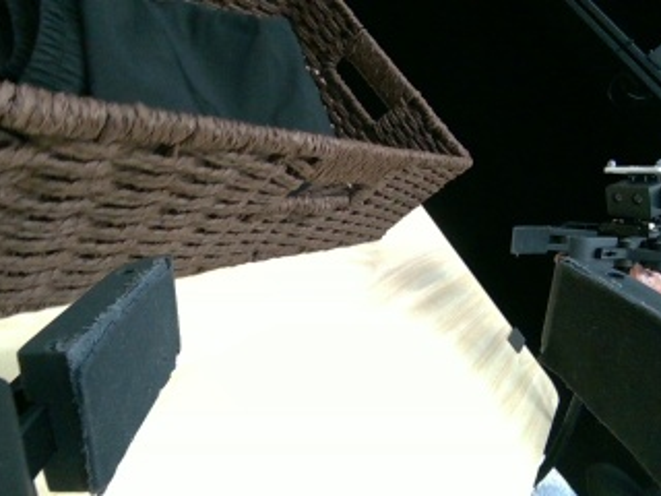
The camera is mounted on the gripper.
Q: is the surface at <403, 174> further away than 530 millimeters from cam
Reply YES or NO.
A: NO
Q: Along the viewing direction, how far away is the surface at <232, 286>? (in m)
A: I'd say 0.290 meters.
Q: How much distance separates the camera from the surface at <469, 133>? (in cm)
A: 138.2 centimeters or so.
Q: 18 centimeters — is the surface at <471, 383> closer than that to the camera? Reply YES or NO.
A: NO
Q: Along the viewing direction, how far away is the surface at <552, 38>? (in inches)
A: 47.7 inches.
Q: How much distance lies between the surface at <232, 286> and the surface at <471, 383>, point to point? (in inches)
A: Around 10.2 inches.
